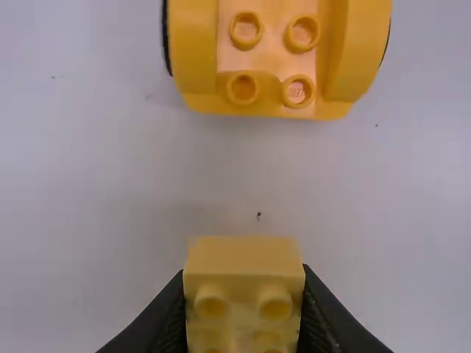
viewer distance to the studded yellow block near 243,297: 7.6 centimeters.
